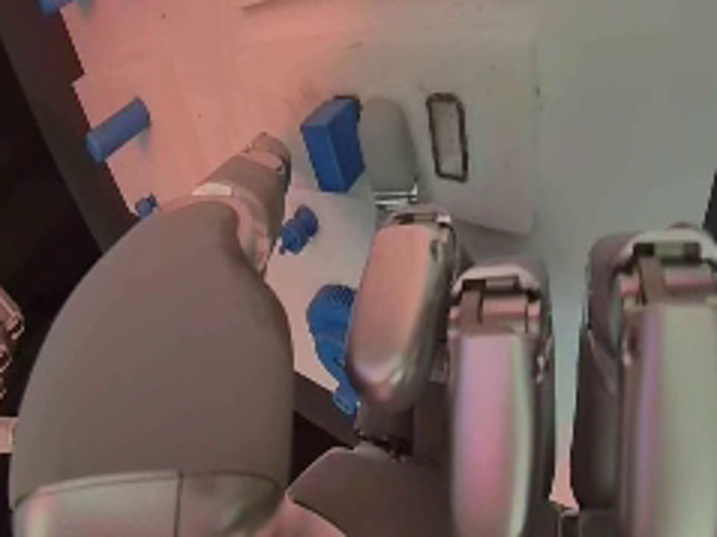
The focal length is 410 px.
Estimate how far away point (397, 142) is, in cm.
13.4
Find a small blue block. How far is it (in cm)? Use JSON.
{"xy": [331, 136], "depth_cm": 13.2}
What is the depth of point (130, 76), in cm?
22.6
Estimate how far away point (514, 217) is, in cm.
13.2
